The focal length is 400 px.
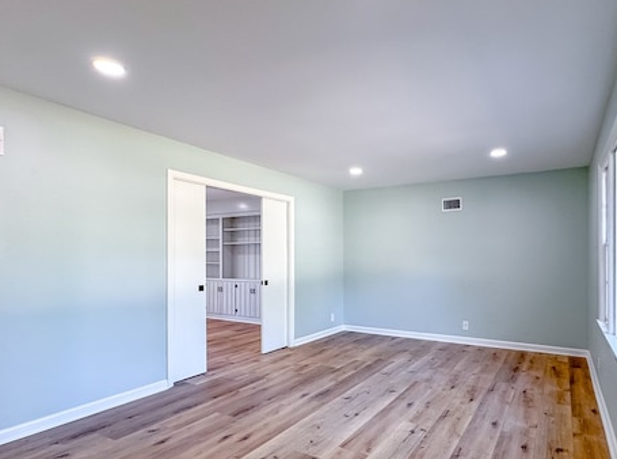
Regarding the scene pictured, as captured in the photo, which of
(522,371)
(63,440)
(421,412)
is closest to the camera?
(63,440)

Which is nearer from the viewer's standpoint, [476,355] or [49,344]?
[49,344]

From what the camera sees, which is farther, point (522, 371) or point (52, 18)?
point (522, 371)

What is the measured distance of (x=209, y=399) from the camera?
351cm

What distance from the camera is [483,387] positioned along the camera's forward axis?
3.93 meters

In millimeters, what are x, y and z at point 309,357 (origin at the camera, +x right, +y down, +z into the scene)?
(15, 1679, 5075)

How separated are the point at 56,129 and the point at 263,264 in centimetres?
293

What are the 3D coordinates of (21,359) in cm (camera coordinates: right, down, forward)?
(-208, 94, 273)

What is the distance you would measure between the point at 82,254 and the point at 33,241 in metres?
0.38

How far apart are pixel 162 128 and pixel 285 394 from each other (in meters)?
2.73

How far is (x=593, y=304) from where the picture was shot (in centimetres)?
444

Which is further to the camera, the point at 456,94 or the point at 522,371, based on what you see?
the point at 522,371

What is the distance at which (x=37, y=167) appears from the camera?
9.65ft

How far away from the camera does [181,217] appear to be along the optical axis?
13.7 feet

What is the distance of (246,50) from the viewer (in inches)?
92.8

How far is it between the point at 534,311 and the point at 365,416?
3.45 metres

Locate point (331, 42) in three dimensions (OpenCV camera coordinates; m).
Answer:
(0.12, -1.01, 2.28)

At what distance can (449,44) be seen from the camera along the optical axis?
2.31 m

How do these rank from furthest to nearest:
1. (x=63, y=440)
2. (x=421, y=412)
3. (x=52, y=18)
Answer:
1. (x=421, y=412)
2. (x=63, y=440)
3. (x=52, y=18)

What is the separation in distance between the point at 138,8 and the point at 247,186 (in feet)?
10.1

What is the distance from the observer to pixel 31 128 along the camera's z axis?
2.93m

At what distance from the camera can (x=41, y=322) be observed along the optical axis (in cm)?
286

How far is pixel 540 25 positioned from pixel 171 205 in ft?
10.6
